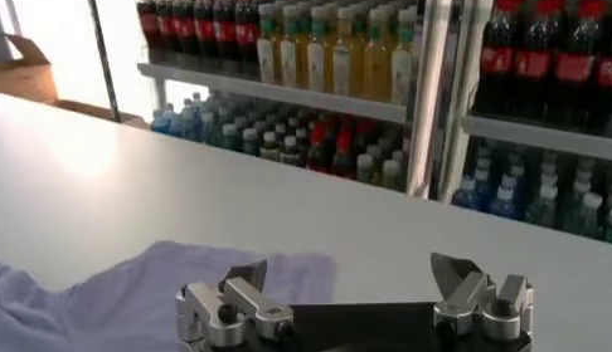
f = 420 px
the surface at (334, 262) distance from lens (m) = 0.34
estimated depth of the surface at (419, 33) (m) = 0.74
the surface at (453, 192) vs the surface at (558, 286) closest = surface at (558, 286)
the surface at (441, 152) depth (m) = 0.88
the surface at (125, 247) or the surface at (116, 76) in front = surface at (125, 247)
